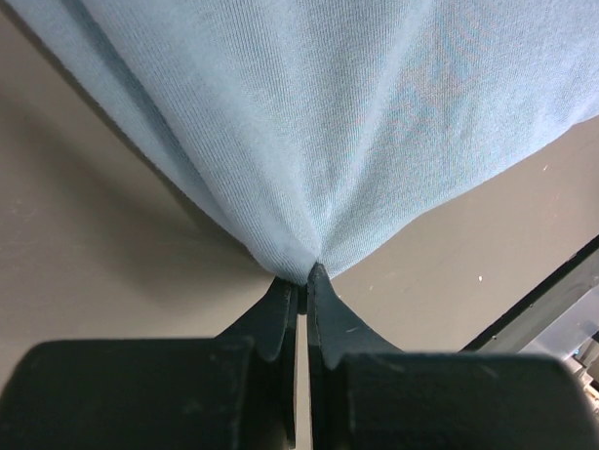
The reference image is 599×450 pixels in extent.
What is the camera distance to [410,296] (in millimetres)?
229

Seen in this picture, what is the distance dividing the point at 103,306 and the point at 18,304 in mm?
22

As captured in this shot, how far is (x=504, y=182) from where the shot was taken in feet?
0.68

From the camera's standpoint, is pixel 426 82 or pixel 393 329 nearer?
pixel 426 82

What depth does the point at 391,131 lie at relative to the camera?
0.444 feet

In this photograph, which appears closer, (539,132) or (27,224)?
(27,224)

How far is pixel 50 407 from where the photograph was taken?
3.1 centimetres

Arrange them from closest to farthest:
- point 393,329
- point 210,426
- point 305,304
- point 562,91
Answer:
point 210,426 → point 305,304 → point 562,91 → point 393,329

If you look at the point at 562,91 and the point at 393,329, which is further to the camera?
the point at 393,329

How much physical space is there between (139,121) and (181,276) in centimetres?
5.5

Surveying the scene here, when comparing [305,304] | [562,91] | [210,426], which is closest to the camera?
[210,426]

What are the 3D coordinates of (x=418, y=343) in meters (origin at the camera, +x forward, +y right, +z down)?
(0.286, 0.089, 0.089)

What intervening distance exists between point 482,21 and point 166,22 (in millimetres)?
106

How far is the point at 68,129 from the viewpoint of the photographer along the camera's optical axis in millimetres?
84

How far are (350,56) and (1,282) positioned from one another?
11.1 centimetres

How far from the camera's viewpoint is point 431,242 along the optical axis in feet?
0.67

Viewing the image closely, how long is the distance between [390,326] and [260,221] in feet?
0.51

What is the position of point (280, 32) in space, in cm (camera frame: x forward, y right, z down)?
(9.7, -0.5, -4.9)

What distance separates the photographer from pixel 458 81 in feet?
0.45

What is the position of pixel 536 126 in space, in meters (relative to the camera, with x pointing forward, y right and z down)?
(0.172, 0.108, -0.045)

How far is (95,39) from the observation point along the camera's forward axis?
78 mm

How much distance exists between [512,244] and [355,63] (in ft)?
0.71

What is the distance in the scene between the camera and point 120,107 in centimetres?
8.8
